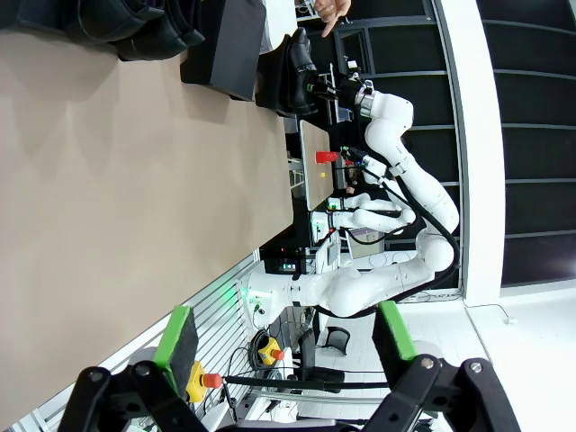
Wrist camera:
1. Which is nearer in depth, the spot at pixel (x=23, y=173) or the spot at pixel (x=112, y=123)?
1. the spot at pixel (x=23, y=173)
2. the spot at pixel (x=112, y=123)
1.
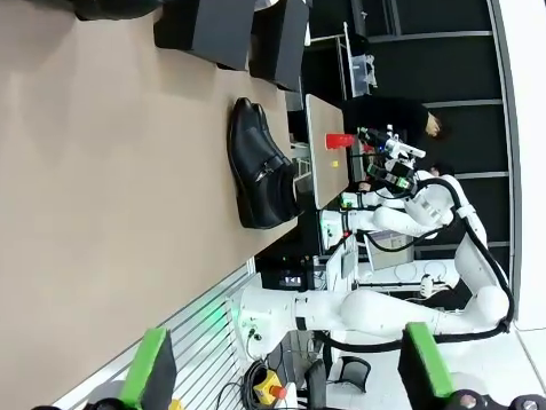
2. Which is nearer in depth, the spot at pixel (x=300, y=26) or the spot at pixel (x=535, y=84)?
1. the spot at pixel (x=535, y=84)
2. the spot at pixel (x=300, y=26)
2.
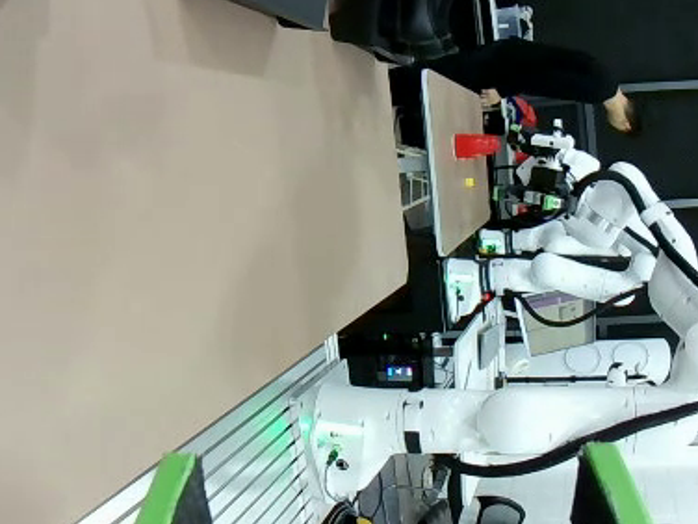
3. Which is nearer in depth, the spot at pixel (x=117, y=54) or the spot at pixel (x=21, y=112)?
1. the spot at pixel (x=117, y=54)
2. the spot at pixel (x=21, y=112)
2.
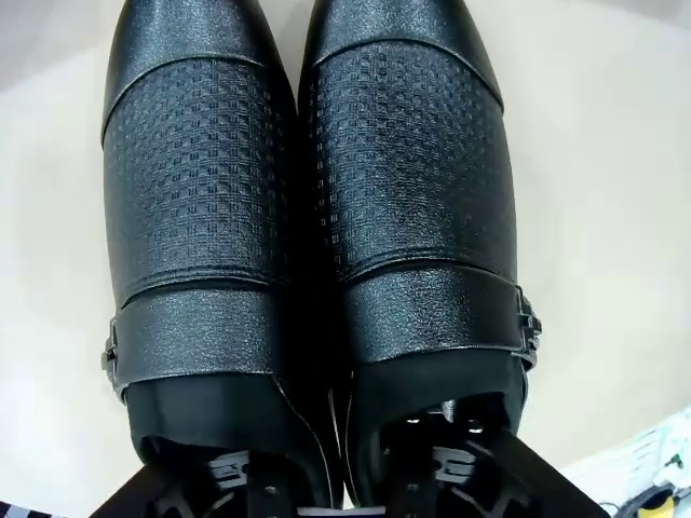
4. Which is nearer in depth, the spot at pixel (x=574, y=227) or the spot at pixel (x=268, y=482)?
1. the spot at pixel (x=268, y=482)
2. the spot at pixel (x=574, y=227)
1.
